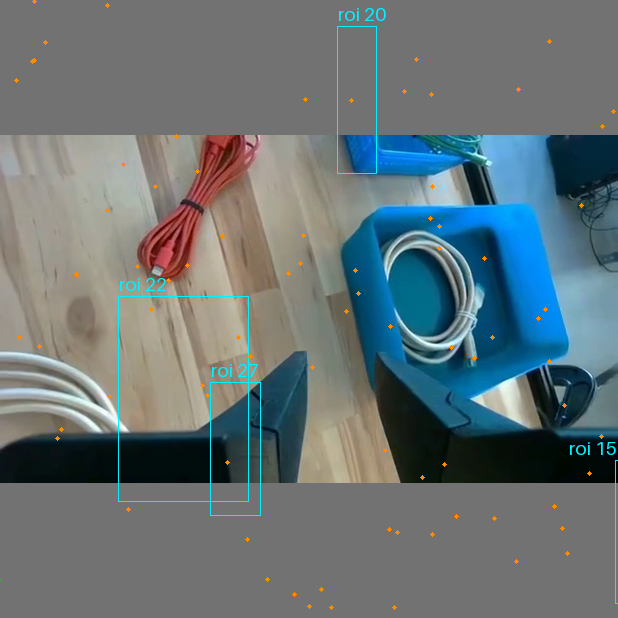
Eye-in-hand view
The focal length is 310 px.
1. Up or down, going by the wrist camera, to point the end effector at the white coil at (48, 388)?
down
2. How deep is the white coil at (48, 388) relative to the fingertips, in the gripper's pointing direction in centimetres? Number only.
7.5
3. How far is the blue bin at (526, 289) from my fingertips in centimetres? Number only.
38.3
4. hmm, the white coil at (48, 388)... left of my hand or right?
left
